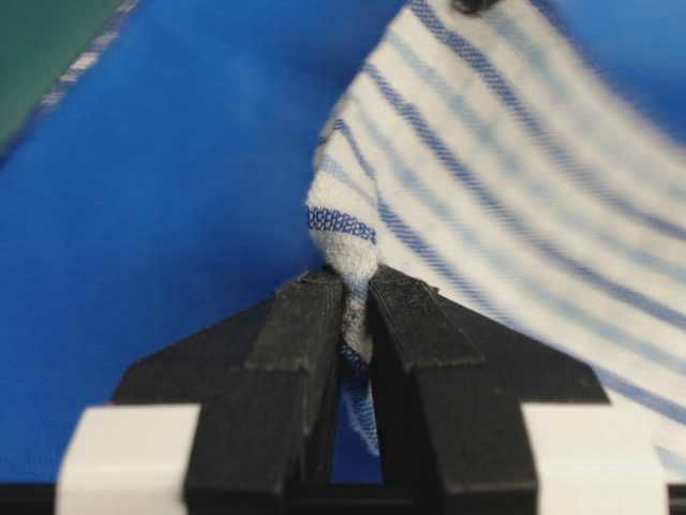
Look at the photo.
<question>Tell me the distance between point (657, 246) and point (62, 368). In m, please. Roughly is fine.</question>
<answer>0.18 metres</answer>
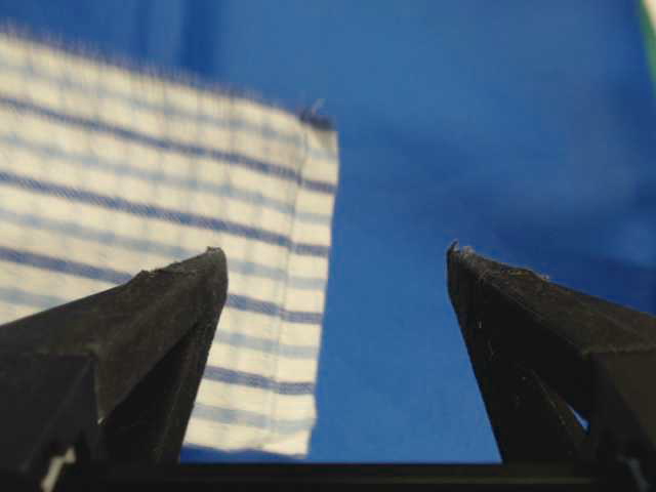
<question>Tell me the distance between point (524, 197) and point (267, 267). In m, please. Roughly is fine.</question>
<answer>0.13 metres</answer>
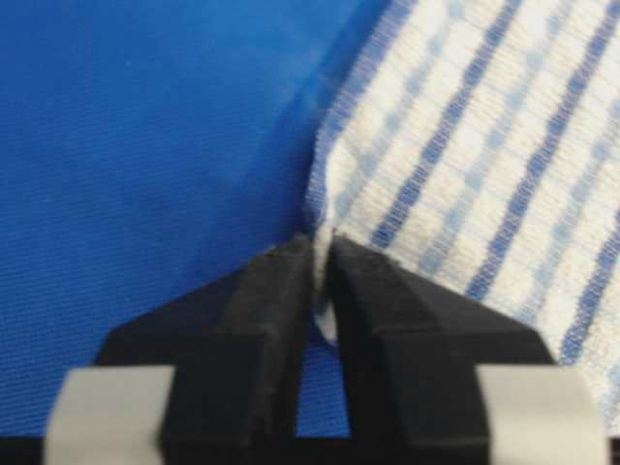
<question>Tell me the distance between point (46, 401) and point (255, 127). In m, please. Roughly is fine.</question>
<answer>0.09 metres</answer>
